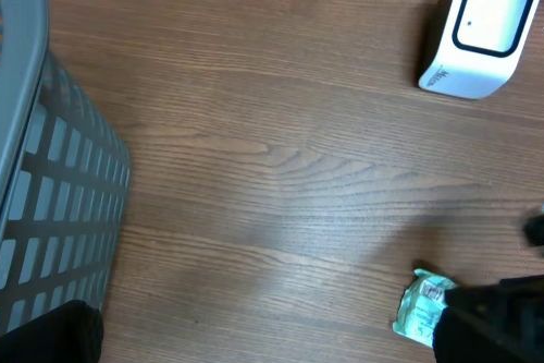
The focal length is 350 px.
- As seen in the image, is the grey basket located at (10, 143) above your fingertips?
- Yes.
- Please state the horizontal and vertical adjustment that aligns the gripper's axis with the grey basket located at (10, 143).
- Left 9.9 centimeters, then up 3.1 centimeters.
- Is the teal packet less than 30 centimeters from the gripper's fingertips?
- No.
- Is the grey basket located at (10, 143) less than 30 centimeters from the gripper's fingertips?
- Yes.
